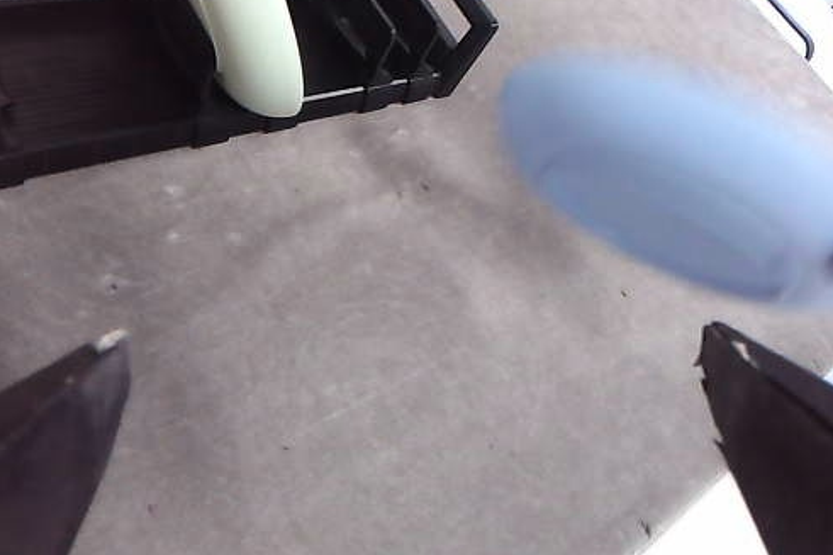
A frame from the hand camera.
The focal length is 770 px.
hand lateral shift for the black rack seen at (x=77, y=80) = left: 20 cm
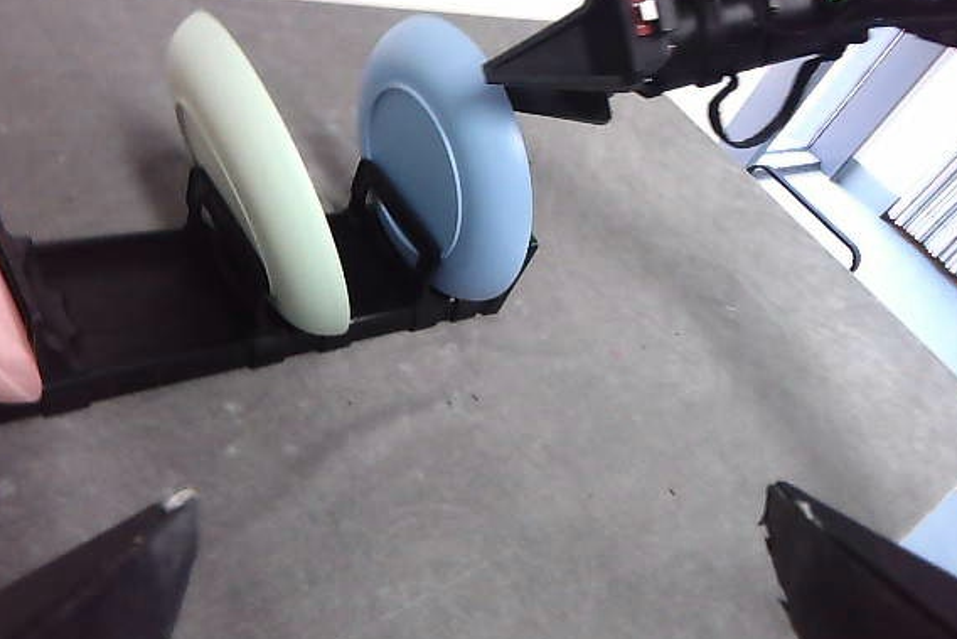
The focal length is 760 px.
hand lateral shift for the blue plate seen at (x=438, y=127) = left: 3 cm
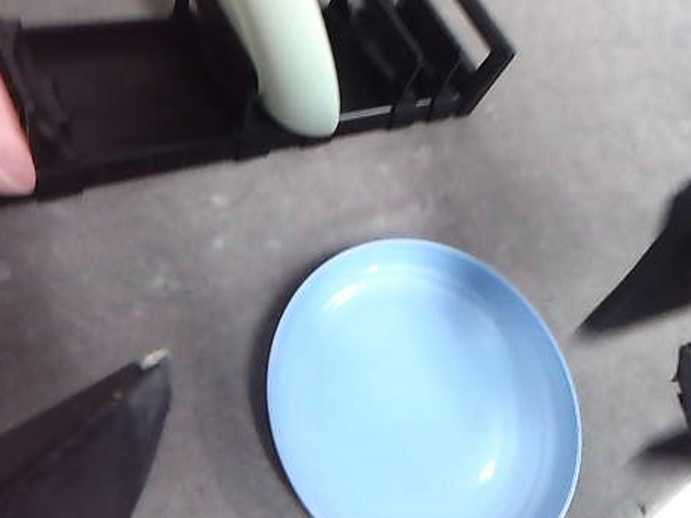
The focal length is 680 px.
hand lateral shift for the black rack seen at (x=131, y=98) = left: 19 cm
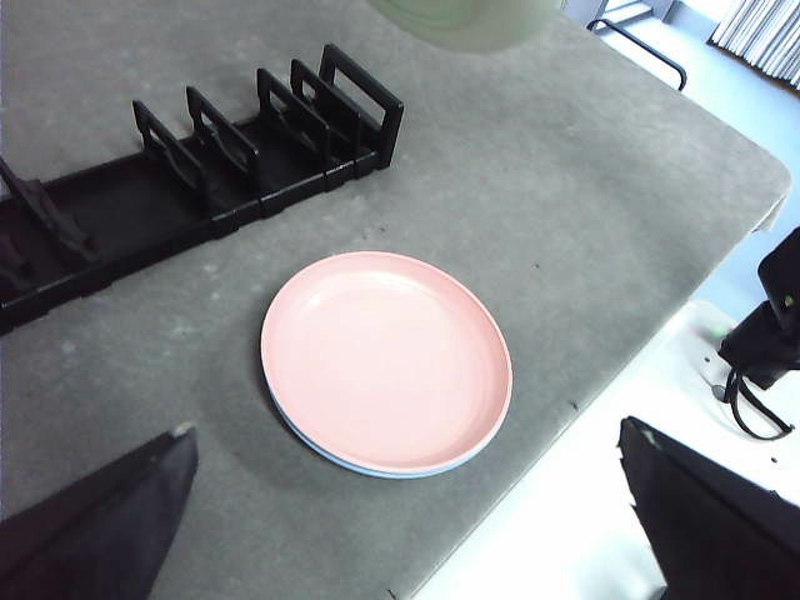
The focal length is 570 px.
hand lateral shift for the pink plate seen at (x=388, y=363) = left: 2 cm
